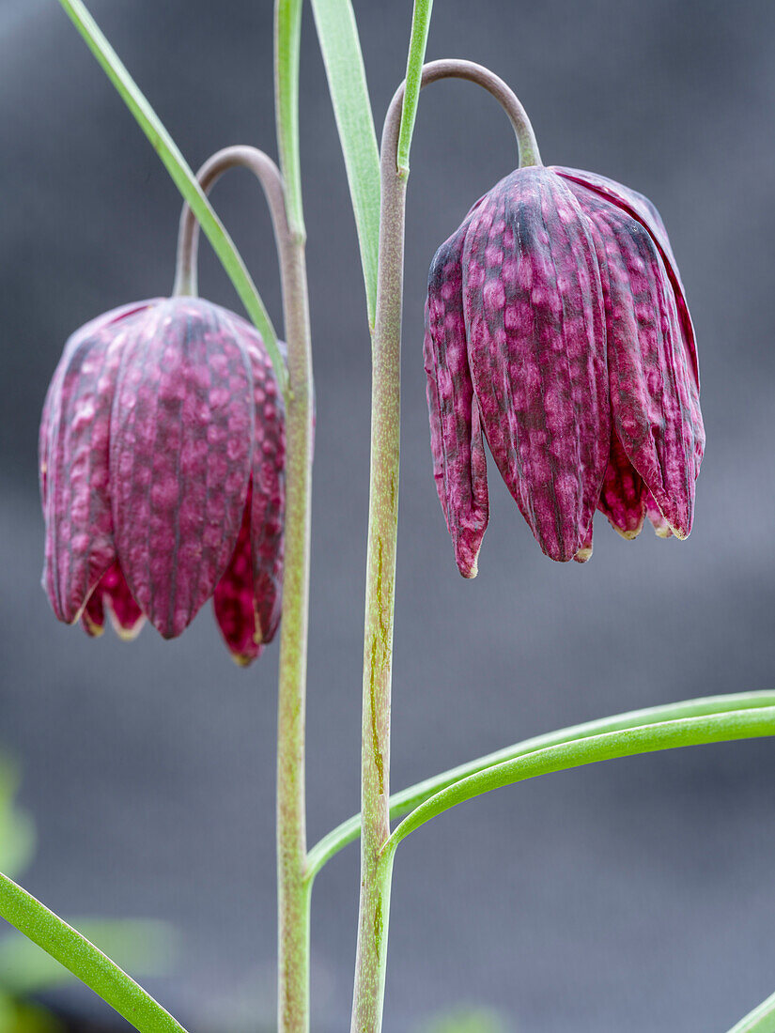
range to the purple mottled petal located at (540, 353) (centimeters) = 13.6
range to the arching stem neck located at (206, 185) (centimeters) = 18.2
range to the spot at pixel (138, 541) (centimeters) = 15.9
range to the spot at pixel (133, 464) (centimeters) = 16.0
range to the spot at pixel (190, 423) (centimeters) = 16.2
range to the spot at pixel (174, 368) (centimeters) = 16.4
